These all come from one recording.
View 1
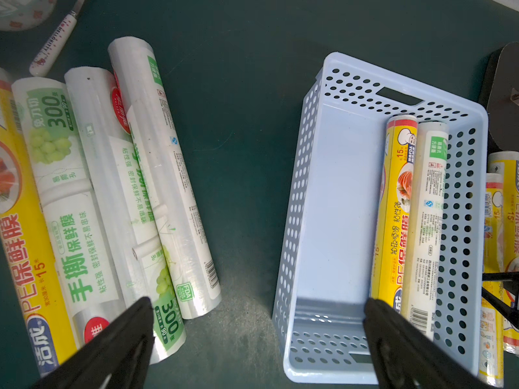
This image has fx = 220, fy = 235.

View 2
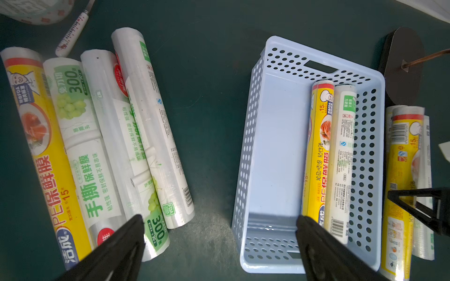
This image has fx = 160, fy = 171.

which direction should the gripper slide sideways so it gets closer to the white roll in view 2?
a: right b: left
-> b
